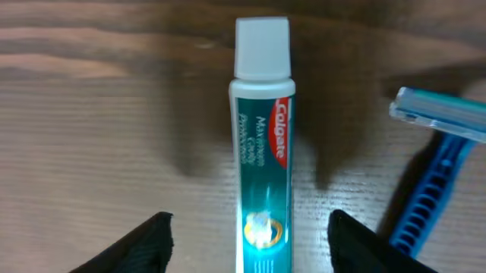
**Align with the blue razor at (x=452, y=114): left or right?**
right

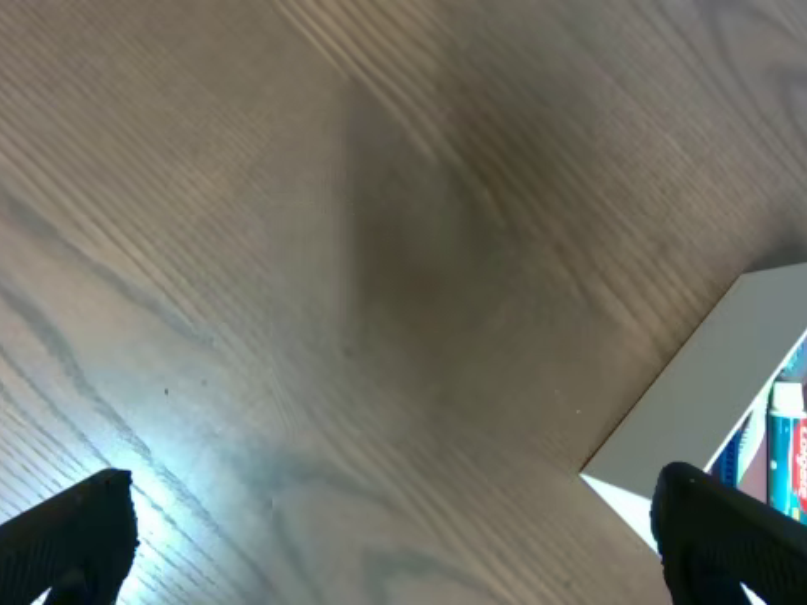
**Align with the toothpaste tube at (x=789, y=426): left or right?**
right

